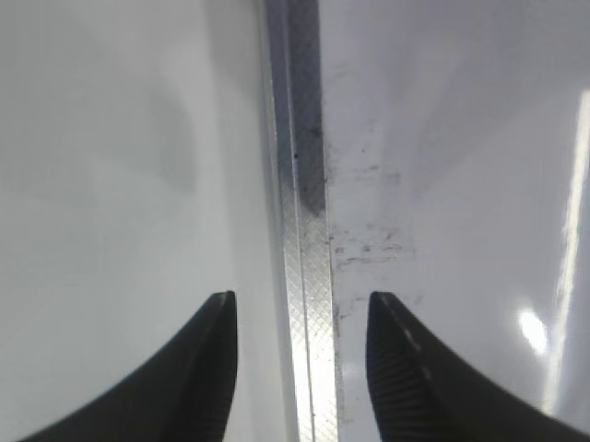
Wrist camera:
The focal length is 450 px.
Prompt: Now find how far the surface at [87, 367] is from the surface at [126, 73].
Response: Just about 9.7 cm.

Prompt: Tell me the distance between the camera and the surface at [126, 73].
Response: About 13.0 cm.

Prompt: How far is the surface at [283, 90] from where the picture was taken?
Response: 13.8 cm.

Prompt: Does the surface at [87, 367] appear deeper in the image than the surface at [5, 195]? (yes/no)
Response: yes

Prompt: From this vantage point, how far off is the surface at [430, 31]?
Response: Roughly 14.1 cm from the viewpoint.

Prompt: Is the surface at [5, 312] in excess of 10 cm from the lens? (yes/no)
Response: yes

